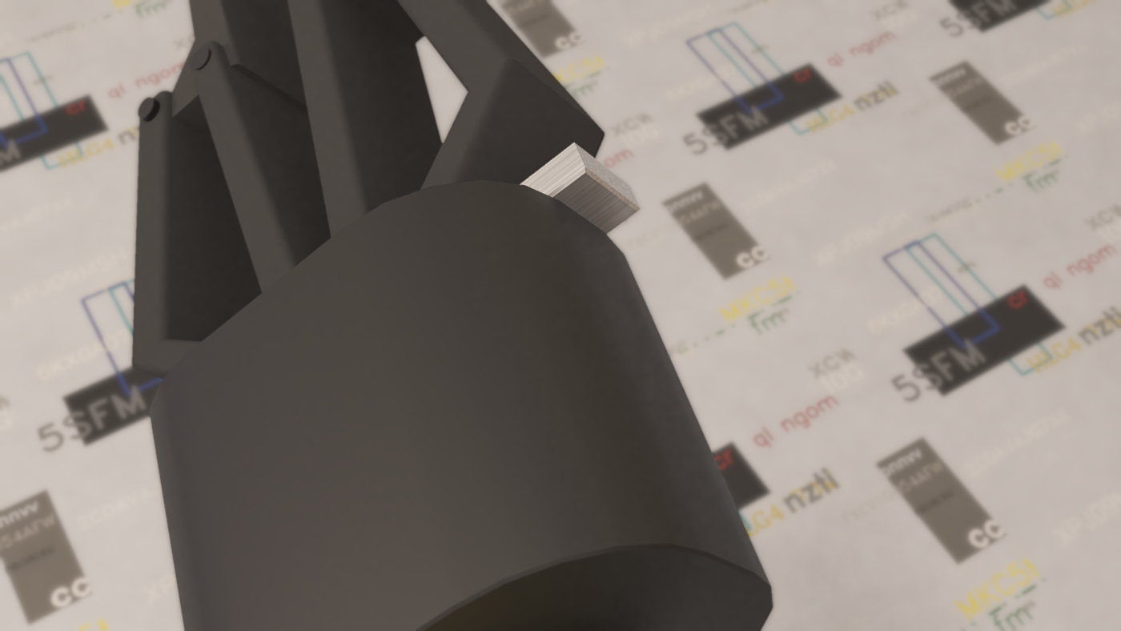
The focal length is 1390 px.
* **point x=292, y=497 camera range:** 17.9 cm
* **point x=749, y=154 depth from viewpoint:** 139.5 cm
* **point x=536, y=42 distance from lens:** 148.1 cm
